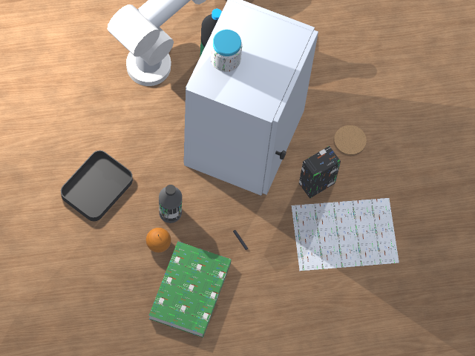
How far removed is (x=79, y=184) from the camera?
4.676 m

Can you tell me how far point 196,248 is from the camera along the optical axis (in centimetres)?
457.6

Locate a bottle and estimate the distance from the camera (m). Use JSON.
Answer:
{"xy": [170, 204], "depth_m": 4.524}

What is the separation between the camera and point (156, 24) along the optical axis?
4583mm

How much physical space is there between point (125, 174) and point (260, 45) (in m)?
0.649

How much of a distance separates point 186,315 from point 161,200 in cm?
34.1

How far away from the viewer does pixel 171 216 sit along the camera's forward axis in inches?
180.78

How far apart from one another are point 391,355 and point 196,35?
46.82 inches

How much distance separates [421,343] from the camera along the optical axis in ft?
14.833

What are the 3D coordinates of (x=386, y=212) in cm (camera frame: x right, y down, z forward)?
(44.6, 10.4, 468.4)

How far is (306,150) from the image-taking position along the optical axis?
15.609 feet

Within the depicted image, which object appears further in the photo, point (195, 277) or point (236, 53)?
point (195, 277)

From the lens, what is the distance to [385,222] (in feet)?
15.322

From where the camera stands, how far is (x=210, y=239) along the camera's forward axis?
15.171ft

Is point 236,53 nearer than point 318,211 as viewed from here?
Yes

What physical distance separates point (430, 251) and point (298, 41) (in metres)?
0.780

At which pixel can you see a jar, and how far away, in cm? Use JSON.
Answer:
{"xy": [226, 50], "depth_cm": 420.4}

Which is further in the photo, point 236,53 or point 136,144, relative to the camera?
point 136,144

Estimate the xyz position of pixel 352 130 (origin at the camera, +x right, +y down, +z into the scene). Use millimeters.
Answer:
(352, -147, 4787)
